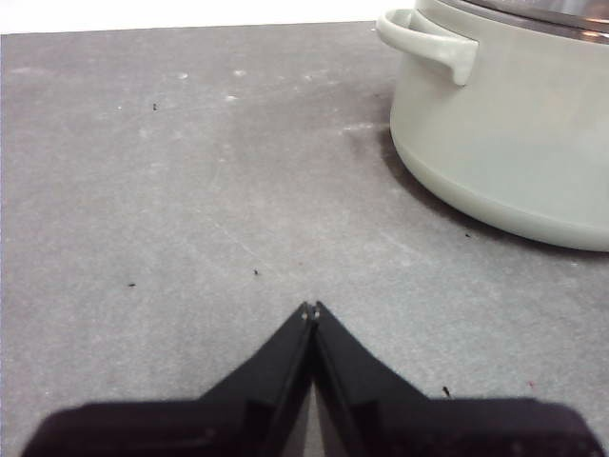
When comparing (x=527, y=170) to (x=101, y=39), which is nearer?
(x=527, y=170)

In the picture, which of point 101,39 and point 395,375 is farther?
point 101,39

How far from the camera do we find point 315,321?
0.376 feet

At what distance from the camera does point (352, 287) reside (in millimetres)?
259

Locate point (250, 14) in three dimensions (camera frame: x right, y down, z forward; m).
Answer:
(-0.094, -0.331, 0.671)

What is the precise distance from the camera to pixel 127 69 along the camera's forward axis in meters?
0.51

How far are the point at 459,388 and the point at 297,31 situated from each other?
1.907 ft

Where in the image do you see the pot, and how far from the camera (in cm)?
(504, 124), 24.1 cm

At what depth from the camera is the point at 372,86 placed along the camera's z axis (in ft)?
1.62

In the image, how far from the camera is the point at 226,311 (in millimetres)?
242

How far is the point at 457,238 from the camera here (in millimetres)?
294

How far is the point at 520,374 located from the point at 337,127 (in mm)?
275

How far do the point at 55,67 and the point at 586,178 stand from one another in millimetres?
554

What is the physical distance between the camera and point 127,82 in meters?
0.48

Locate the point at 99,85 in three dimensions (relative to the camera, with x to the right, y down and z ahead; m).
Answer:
(-0.232, -0.158, 0.475)

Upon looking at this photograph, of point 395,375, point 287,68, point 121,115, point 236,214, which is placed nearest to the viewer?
point 395,375

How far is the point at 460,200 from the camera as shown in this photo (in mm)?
285

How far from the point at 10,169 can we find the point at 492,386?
0.37 meters
